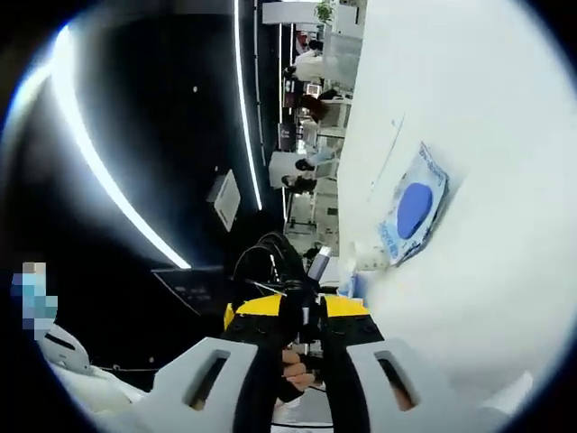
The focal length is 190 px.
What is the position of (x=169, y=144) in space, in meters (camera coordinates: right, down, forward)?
(-1.747, -0.874, 2.005)

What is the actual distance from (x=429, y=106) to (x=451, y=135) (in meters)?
0.08

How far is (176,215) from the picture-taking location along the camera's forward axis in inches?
92.68

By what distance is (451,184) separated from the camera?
194mm

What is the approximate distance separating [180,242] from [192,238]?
0.30m

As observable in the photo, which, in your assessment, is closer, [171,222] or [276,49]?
[171,222]

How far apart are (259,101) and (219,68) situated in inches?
84.53

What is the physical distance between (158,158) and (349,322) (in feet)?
8.66

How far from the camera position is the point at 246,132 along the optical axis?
13.404ft

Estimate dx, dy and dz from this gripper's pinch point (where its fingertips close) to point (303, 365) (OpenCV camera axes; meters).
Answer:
(-0.006, 0.155, 0.066)

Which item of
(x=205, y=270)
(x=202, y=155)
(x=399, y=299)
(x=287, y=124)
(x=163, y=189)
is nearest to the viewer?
(x=399, y=299)

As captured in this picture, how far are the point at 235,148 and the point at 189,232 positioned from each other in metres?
2.08

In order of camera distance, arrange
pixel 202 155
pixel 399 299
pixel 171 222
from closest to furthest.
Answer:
1. pixel 399 299
2. pixel 171 222
3. pixel 202 155

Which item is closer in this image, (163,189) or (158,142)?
(158,142)

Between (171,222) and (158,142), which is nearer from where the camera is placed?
(158,142)

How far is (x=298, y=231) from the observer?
5.72m

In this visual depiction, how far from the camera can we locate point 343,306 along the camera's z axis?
0.09 meters

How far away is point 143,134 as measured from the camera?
60.16 inches

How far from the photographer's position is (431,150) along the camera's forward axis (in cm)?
24.1

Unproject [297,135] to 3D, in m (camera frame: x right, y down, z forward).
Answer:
(-0.052, -1.576, 3.835)

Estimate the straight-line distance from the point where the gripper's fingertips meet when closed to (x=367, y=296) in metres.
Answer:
0.42

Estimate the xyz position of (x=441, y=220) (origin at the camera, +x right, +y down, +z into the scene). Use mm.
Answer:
(200, 15, 214)

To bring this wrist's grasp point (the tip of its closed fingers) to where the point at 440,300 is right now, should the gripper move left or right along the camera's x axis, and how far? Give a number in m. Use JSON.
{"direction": "right", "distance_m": 0.176}

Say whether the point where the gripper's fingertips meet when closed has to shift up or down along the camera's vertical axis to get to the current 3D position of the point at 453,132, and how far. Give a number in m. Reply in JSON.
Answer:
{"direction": "up", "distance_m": 0.161}

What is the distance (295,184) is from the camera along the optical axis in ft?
13.19

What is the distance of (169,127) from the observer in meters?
1.94

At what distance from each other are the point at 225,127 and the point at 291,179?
5.757ft
